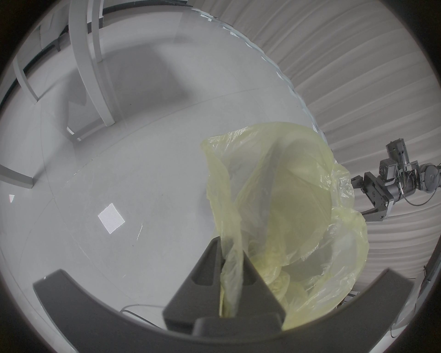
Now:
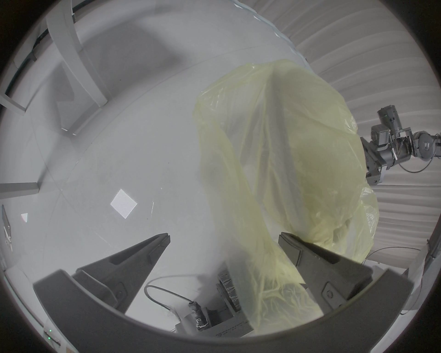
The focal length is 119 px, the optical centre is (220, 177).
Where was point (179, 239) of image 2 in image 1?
[161, 268]
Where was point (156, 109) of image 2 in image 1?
[158, 141]
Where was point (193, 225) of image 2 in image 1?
[178, 259]
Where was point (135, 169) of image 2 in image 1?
[128, 195]
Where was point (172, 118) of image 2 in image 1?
[172, 152]
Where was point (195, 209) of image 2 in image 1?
[182, 243]
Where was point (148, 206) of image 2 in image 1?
[135, 233]
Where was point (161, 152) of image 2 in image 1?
[157, 182]
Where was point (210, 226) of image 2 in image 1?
[196, 262]
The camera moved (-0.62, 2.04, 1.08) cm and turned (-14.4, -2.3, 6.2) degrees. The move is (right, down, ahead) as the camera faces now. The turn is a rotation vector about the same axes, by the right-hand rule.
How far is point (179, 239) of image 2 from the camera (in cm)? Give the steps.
Match in image 1: (161, 268)
Lens distortion: too large to triangulate
Estimated depth ≈ 26.7 cm
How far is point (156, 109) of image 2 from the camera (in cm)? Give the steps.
Match in image 1: (158, 141)
Lens distortion: too large to triangulate
Estimated depth ≈ 24.5 cm
